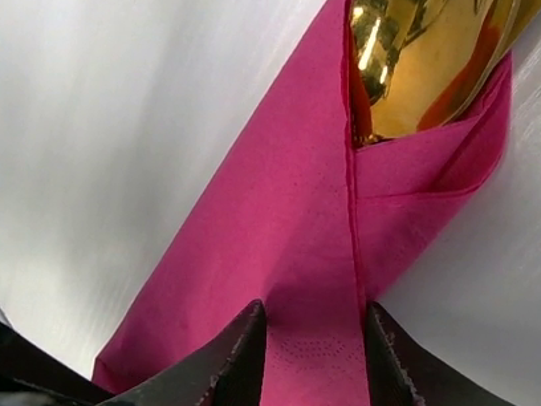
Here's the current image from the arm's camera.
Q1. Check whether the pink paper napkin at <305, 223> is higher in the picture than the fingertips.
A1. yes

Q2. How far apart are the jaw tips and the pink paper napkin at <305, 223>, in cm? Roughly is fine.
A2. 3cm

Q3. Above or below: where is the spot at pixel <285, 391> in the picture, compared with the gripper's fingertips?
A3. below

